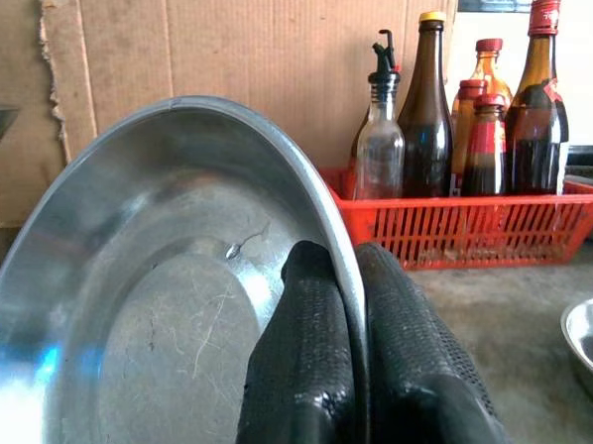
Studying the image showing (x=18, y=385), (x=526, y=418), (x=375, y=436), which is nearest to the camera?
(x=375, y=436)

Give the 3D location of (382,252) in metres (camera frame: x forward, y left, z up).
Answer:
(0.085, -0.018, -0.006)

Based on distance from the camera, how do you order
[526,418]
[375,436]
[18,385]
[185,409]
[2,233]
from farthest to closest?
1. [2,233]
2. [526,418]
3. [18,385]
4. [185,409]
5. [375,436]

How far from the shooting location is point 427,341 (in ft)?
0.201

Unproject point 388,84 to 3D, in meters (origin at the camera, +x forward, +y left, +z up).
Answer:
(0.406, -0.093, 0.139)

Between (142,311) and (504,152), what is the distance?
39.8 centimetres

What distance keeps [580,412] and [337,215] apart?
0.229m

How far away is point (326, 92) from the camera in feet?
1.857

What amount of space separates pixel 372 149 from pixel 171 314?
0.312 m

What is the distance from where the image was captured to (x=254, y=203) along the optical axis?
14.2cm

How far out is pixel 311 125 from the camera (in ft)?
1.894

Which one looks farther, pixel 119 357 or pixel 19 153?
pixel 19 153

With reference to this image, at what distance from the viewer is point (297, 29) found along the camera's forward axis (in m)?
0.543

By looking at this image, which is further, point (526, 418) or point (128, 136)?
point (526, 418)

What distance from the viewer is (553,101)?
1.376ft

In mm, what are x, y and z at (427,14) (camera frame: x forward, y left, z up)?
(417, -137, 216)

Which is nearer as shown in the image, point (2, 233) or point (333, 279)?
point (333, 279)

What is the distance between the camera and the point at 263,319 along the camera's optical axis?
127 millimetres

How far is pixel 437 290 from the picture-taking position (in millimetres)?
374

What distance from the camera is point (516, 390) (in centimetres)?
23.8

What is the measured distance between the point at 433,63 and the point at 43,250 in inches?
15.86

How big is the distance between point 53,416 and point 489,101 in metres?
0.443
